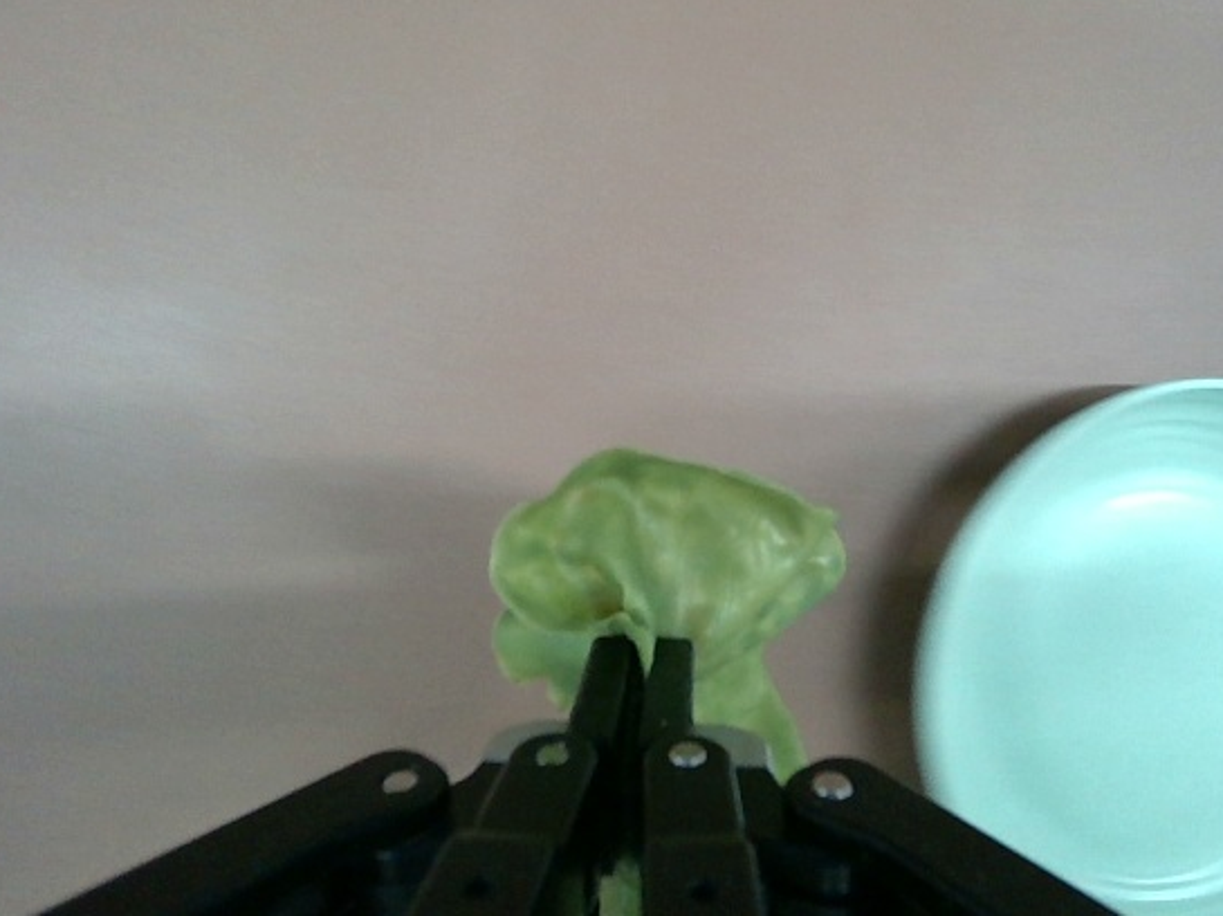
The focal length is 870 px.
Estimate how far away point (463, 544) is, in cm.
27.3
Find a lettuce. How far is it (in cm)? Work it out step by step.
Position in the image: (669, 566)
Edges: (492, 538), (780, 632)
Apparent span = sqrt((780 - 492)**2 + (632 - 538)**2) = 303 px
Physical span ~ 5.4 cm
Distance = focal length * physical span / apparent span = 870 * 5.4 / 303 = 15.5 cm
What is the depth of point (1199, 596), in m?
0.302
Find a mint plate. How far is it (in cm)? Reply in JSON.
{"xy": [1172, 649], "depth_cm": 30.0}
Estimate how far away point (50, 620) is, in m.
0.256
